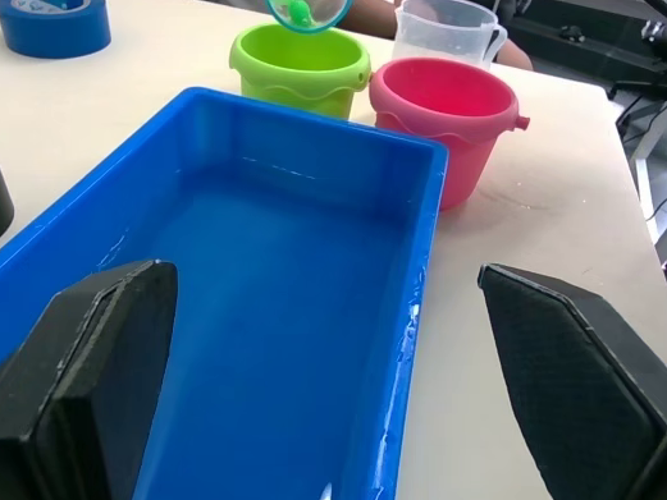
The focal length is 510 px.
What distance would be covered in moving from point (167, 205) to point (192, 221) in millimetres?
22

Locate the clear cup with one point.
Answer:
[451, 31]

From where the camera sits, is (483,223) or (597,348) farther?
(483,223)

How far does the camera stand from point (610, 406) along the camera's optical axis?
6.3 centimetres

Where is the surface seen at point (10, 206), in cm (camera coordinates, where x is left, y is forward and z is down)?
(21.7, 32.7, -2.9)

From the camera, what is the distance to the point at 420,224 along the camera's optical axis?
0.269m

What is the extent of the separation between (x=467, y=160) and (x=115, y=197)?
247mm

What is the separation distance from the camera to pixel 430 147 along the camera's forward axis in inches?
12.98

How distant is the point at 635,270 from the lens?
0.385 m

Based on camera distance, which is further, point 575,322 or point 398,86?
point 398,86

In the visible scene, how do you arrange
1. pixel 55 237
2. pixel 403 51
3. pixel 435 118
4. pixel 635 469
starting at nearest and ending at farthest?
pixel 635 469 → pixel 55 237 → pixel 435 118 → pixel 403 51

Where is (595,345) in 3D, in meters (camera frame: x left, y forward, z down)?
(-0.034, 0.066, 0.013)

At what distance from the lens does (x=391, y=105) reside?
36.4 centimetres

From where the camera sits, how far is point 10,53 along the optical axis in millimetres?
545

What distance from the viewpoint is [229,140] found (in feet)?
1.200

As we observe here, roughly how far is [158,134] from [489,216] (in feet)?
0.865

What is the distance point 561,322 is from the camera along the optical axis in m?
0.073

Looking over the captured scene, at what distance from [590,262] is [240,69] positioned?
0.307 meters
